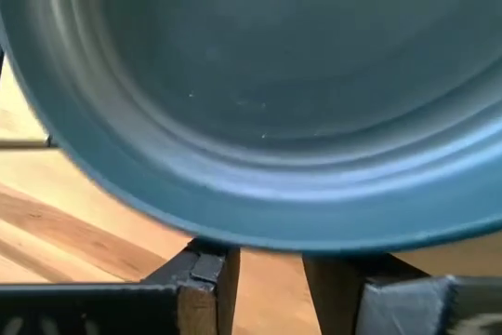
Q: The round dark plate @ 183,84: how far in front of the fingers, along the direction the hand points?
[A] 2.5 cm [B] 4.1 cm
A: A
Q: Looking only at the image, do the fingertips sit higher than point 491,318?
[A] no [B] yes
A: B
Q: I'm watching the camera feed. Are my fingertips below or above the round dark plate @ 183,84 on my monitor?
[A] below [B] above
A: A
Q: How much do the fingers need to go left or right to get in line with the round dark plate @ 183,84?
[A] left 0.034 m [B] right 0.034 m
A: A
